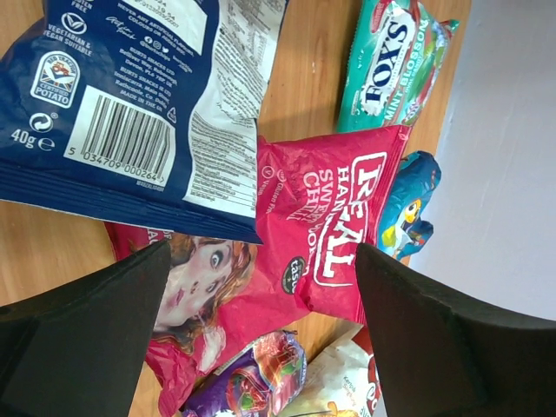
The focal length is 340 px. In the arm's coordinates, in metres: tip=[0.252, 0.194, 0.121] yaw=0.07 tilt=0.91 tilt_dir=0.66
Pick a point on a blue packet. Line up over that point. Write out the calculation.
Blue packet: pixel (132, 97)
Where the gripper would land: (216, 227)
Gap right in the image ~ -0.026 m
Gap up in the image ~ 0.063 m
Image right, in the arm's axes = (cos(yaw), sin(yaw)) = (cos(0.07), sin(0.07)) = (0.998, 0.070)
Image up, in the arm's axes = (-sin(yaw), cos(yaw)) = (-0.070, 0.998)
Move = gap right * image right + gap up * image up = -0.026 * (0.998, 0.070) + 0.063 * (-0.070, 0.998) = (-0.030, 0.061) m
New position = tip + move = (0.252, 0.194) + (-0.030, 0.061) = (0.222, 0.255) m
Length of the move = sqrt((-0.030)**2 + 0.061**2) = 0.068 m
Lined up before moving (within 0.02 m)? 0.068 >= 0.02, so no
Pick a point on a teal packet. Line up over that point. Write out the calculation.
Teal packet: pixel (398, 54)
Where the gripper would land: (216, 227)
Gap right in the image ~ 0.246 m
Gap up in the image ~ 0.083 m
Image right, in the arm's axes = (cos(yaw), sin(yaw)) = (cos(0.07), sin(0.07)) = (0.998, 0.070)
Image up, in the arm's axes = (-sin(yaw), cos(yaw)) = (-0.070, 0.998)
Move = gap right * image right + gap up * image up = 0.246 * (0.998, 0.070) + 0.083 * (-0.070, 0.998) = (0.240, 0.100) m
New position = tip + move = (0.252, 0.194) + (0.240, 0.100) = (0.492, 0.294) m
Length of the move = sqrt(0.240**2 + 0.100**2) = 0.260 m
Lined up before moving (within 0.02 m)? 0.260 >= 0.02, so no
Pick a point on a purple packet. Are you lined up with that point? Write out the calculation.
Purple packet: pixel (254, 386)
Where the gripper would land: (216, 227)
Gap right in the image ~ 0.061 m
Gap up in the image ~ -0.205 m
Image right, in the arm's axes = (cos(yaw), sin(yaw)) = (cos(0.07), sin(0.07)) = (0.998, 0.070)
Image up, in the arm's axes = (-sin(yaw), cos(yaw)) = (-0.070, 0.998)
Move = gap right * image right + gap up * image up = 0.061 * (0.998, 0.070) + (-0.205) * (-0.070, 0.998) = (0.075, -0.200) m
New position = tip + move = (0.252, 0.194) + (0.075, -0.200) = (0.327, -0.006) m
Length of the move = sqrt(0.075**2 + (-0.200)**2) = 0.214 m
Lined up (within 0.02 m)? 0.214 >= 0.02, so no
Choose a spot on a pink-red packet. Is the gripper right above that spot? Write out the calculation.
Pink-red packet: pixel (234, 291)
Where the gripper would land: (216, 227)
Gap right in the image ~ 0.048 m
Gap up in the image ~ -0.090 m
Image right, in the arm's axes = (cos(yaw), sin(yaw)) = (cos(0.07), sin(0.07)) = (0.998, 0.070)
Image up, in the arm's axes = (-sin(yaw), cos(yaw)) = (-0.070, 0.998)
Move = gap right * image right + gap up * image up = 0.048 * (0.998, 0.070) + (-0.090) * (-0.070, 0.998) = (0.054, -0.086) m
New position = tip + move = (0.252, 0.194) + (0.054, -0.086) = (0.306, 0.108) m
Length of the move = sqrt(0.054**2 + (-0.086)**2) = 0.102 m
Lined up (within 0.02 m)? 0.102 >= 0.02, so no
